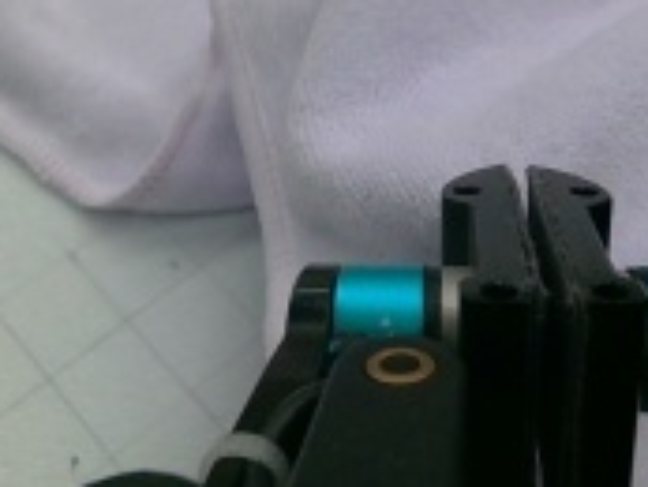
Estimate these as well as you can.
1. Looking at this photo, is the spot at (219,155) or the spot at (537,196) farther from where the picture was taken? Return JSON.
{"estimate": "spot at (219,155)"}
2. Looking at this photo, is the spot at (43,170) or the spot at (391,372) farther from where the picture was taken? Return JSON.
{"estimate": "spot at (43,170)"}
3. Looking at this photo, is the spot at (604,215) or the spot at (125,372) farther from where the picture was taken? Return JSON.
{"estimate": "spot at (125,372)"}
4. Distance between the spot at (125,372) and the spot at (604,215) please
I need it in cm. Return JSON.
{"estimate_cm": 11.8}
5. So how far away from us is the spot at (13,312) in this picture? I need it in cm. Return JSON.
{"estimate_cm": 19.1}
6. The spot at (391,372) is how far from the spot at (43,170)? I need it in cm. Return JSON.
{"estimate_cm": 15.9}
